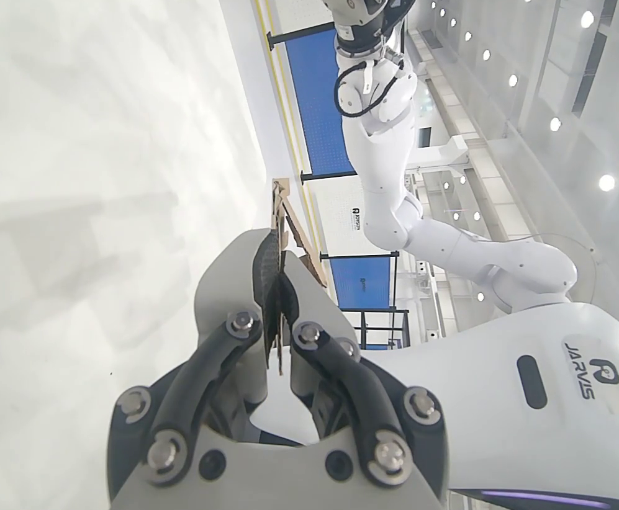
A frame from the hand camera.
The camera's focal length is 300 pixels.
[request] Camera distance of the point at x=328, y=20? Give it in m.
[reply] About 2.48 meters.
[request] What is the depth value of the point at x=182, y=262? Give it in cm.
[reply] About 39 centimeters.
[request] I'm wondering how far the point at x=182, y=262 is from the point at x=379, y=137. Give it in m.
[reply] About 0.36 meters.
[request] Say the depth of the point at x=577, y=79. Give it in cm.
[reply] About 387 centimeters.
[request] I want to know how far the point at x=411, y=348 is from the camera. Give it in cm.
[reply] About 54 centimeters.
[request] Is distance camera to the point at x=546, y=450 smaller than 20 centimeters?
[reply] No.
